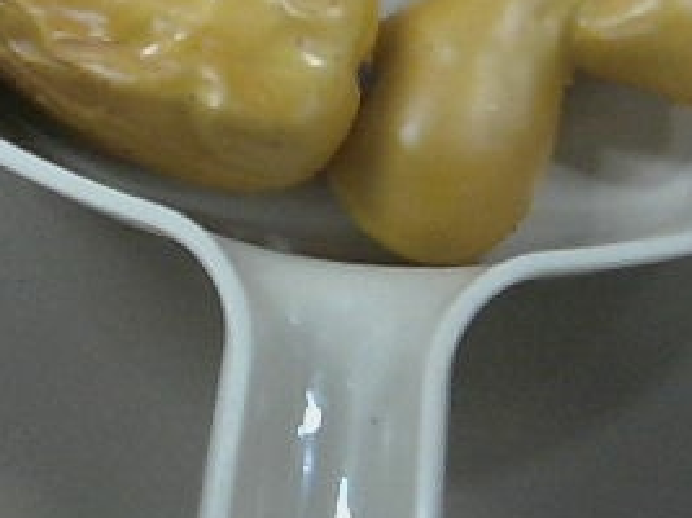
farther from camera: the spot at x=483, y=345 or the spot at x=161, y=146? Answer in a sentence.
When the spot at x=483, y=345 and the spot at x=161, y=146 are compared by camera distance, the farther is the spot at x=483, y=345.

farther from camera: the spot at x=182, y=32 or the spot at x=584, y=78? Answer in a sentence.
When the spot at x=182, y=32 and the spot at x=584, y=78 are compared by camera distance, the farther is the spot at x=584, y=78.

Between the spot at x=161, y=146 and the spot at x=483, y=345, how far is it, in inches? Answer in a sentence.
The direct distance between the spot at x=483, y=345 and the spot at x=161, y=146 works out to 2.8 inches.

How far is the spot at x=488, y=218 from where the picture was taken, in inches? Answer in a sentence.
The picture puts the spot at x=488, y=218 at a depth of 8.0 inches.

camera to the spot at x=190, y=384 distance pls
Answer in inches. Answer in a sentence.
The camera's distance to the spot at x=190, y=384 comes out to 8.7 inches.

